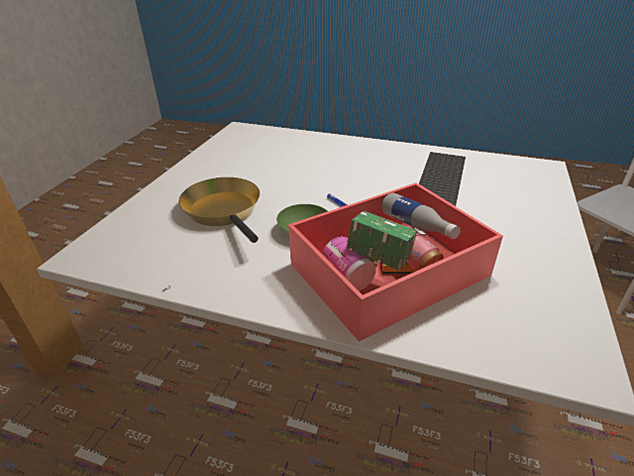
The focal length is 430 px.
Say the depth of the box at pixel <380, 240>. 0.95 m
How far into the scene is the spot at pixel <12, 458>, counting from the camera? 1.66 m
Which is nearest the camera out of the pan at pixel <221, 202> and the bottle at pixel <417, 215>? the bottle
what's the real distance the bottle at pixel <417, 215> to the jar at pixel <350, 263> 0.21 m
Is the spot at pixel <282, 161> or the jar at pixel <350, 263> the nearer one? the jar at pixel <350, 263>
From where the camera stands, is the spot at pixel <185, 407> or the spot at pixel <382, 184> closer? the spot at pixel <382, 184>
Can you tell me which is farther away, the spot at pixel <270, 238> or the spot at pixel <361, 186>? the spot at pixel <361, 186>
